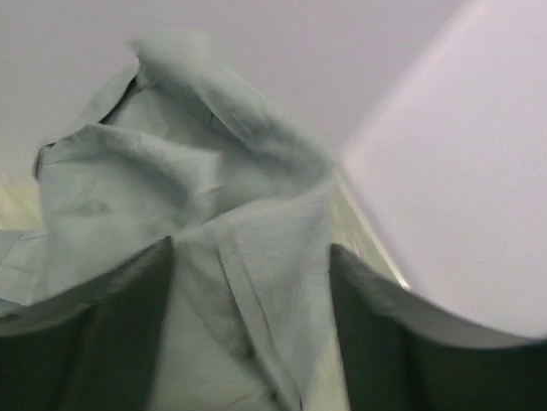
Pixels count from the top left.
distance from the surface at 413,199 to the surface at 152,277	78.6 centimeters.
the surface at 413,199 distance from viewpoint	83.2 centimeters.
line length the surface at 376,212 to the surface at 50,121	67.7 centimeters.
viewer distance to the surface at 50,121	52.5 centimeters.
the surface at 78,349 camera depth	7.5 centimeters.
